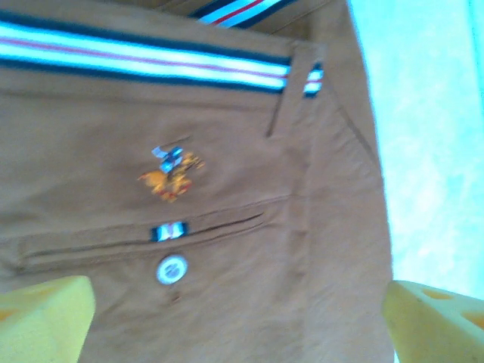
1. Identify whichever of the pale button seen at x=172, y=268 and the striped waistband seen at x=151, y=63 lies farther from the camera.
the pale button
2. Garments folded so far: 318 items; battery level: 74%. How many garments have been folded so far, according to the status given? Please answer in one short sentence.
A total of 318 items have been folded so far.
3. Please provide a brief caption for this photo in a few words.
Brown garment with striped band and embroidered logo
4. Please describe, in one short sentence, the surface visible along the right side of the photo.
It is a bright, pale blue-green surface.
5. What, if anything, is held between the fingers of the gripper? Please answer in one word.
Nothing
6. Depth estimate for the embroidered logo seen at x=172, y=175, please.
The depth is 15.3 centimeters.
